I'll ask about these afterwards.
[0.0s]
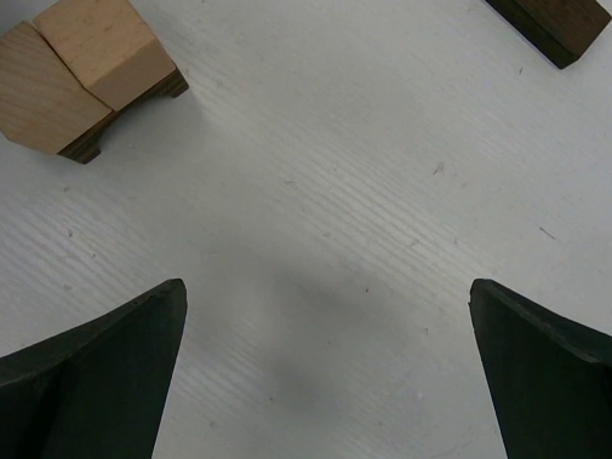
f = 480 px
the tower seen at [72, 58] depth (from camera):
0.160 m
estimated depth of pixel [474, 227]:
0.223 m
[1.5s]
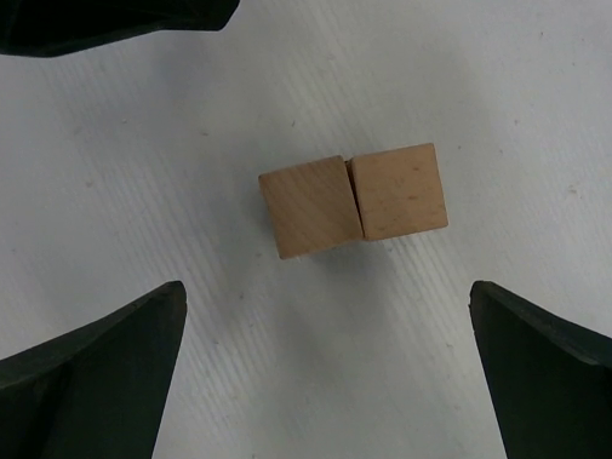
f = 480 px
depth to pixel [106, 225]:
0.213 m
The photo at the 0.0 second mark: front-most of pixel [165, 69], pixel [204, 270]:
pixel [165, 69]
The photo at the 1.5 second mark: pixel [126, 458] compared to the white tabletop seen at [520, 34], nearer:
pixel [126, 458]
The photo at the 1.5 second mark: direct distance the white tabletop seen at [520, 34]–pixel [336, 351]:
0.170 m
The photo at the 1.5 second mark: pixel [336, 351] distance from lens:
0.219 m
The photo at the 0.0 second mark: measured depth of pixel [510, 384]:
0.115 m
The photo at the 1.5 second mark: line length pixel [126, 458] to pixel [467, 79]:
0.195 m
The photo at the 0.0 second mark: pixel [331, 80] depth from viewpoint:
0.222 m
